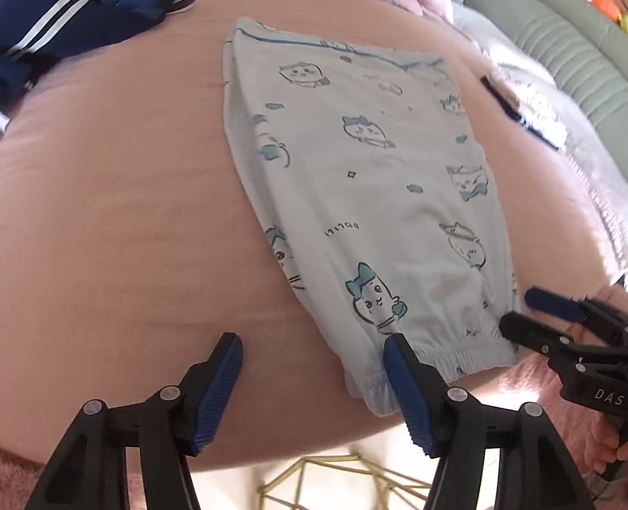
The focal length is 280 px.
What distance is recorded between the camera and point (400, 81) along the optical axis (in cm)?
24.9

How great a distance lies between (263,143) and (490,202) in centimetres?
17.9

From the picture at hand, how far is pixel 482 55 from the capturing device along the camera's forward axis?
20.78 inches

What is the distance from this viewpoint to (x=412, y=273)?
0.476 ft

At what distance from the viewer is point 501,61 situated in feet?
1.79

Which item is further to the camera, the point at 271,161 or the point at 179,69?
the point at 179,69

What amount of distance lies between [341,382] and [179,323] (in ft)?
0.26

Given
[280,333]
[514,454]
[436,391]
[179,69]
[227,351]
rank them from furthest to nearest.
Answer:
[179,69]
[280,333]
[227,351]
[436,391]
[514,454]

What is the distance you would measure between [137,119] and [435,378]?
0.732ft

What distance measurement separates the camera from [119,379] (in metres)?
0.09

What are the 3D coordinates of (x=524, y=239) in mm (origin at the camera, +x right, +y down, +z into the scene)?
(200, -17, 211)

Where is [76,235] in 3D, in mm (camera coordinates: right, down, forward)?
(-128, -12, 111)

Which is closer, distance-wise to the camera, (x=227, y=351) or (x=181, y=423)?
(x=181, y=423)

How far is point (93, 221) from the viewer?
11.7 cm

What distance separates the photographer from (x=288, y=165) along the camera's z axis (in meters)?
0.16

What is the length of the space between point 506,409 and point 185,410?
100 millimetres

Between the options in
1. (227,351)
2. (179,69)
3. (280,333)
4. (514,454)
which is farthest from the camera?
(179,69)

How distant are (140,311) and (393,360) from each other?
11.2 cm

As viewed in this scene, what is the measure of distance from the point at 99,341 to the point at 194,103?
0.17 m

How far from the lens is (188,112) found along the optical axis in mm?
162

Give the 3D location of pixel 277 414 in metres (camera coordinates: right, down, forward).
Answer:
(-0.016, 0.070, 0.109)

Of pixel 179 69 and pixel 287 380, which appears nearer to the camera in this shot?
pixel 287 380

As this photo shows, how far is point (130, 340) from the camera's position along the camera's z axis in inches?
4.04
